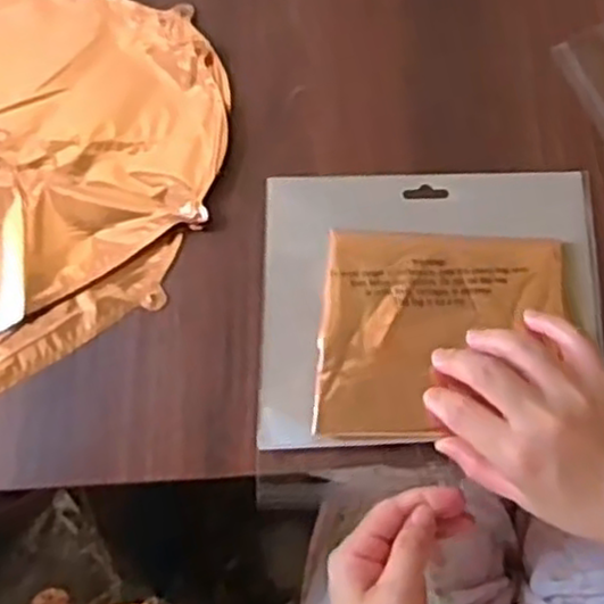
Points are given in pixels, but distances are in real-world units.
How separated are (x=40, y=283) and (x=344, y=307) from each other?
18.2cm

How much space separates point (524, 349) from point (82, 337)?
0.846 feet

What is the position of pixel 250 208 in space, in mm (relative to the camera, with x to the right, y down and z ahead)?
(-29, -58, 496)

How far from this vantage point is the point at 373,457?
445 millimetres

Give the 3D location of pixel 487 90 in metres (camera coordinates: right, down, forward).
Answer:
(0.120, -0.136, 0.496)

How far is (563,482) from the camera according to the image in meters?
0.370

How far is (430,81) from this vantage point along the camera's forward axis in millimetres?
501

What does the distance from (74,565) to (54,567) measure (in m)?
0.023

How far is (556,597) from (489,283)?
27.7cm

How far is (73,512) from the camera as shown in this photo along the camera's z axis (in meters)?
0.920

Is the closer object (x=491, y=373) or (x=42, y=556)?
(x=491, y=373)

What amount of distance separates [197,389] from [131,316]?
60mm

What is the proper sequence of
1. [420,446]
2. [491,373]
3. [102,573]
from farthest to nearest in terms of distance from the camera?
[102,573], [420,446], [491,373]

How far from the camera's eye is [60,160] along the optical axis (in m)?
0.523

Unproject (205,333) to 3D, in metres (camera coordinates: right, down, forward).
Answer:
(-0.054, 0.018, 0.481)

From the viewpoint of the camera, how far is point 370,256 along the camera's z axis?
471 mm

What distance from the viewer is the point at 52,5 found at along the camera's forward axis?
55.3 centimetres

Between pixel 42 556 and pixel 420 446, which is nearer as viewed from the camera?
pixel 420 446

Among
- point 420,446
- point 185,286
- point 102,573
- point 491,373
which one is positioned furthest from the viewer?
point 102,573

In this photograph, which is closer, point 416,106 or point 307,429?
point 307,429

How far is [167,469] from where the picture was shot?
1.505ft

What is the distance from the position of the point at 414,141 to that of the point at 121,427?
9.55 inches

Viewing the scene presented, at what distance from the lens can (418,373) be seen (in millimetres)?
439
